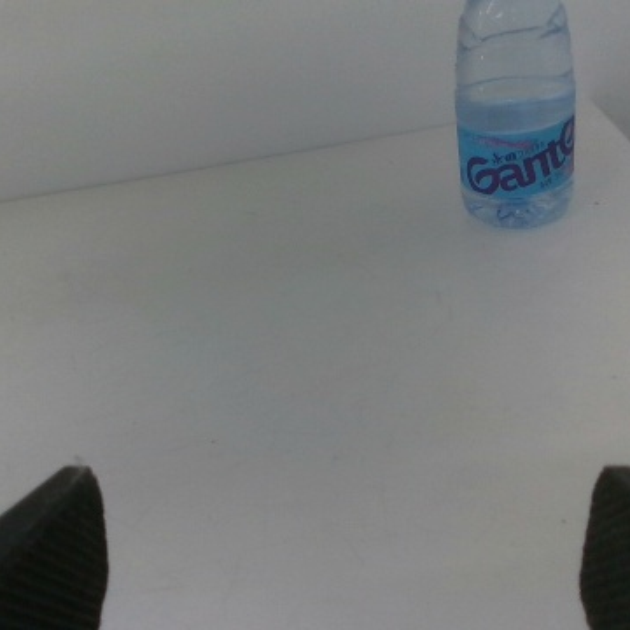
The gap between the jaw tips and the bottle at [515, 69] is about 35.3 cm.
